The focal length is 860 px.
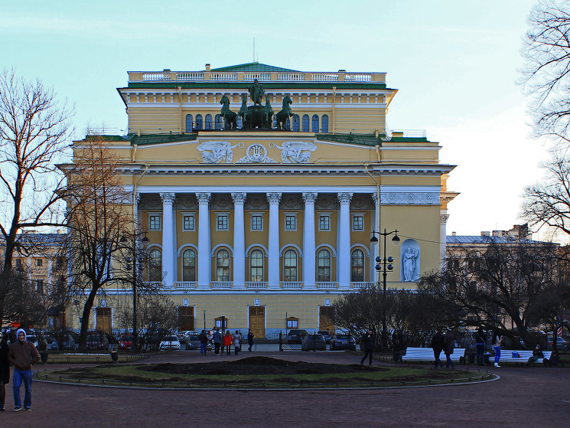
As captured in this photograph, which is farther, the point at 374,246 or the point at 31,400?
the point at 374,246

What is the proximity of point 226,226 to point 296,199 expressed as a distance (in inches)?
232

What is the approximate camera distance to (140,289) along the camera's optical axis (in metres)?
45.6

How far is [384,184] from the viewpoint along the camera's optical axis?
6550cm

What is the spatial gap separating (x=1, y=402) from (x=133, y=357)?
18.2 meters

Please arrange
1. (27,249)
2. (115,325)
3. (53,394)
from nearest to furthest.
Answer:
(53,394) → (27,249) → (115,325)

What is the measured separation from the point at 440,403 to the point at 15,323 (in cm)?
2546

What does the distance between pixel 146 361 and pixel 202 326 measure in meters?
30.5

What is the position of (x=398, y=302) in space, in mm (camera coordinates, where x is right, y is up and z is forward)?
(5707, -4434, 43252)

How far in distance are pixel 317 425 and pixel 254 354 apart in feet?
92.7

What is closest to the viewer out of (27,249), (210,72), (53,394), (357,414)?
(357,414)

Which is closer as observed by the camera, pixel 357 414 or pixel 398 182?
pixel 357 414

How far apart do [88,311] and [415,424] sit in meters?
27.7

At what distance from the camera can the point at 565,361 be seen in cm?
3542

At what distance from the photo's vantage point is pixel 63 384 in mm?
22414

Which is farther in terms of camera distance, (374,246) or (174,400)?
(374,246)

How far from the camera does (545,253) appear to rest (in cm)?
4153

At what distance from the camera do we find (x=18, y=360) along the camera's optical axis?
1663 centimetres

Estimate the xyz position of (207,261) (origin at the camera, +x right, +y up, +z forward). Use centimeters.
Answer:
(-592, -363, 6557)

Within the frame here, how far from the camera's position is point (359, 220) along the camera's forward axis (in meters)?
68.0

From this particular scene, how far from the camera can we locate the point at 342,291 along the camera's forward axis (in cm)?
6527

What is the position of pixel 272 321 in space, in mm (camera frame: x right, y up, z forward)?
(-932, -8142, 65161)

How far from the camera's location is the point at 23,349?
661 inches
